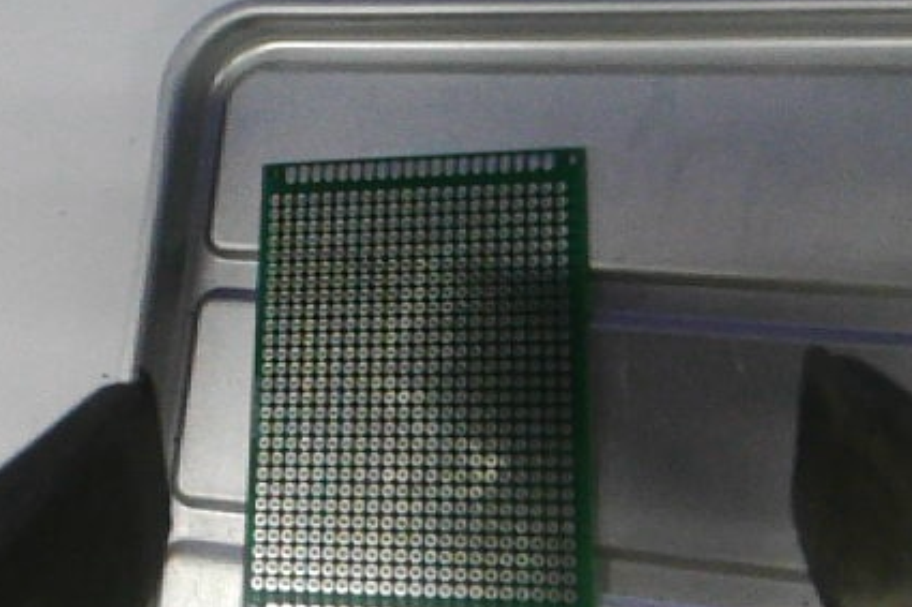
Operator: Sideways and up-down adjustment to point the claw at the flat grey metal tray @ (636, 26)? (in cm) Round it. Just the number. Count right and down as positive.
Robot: 3, -3
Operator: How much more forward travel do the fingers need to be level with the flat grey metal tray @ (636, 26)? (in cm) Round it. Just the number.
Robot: 9
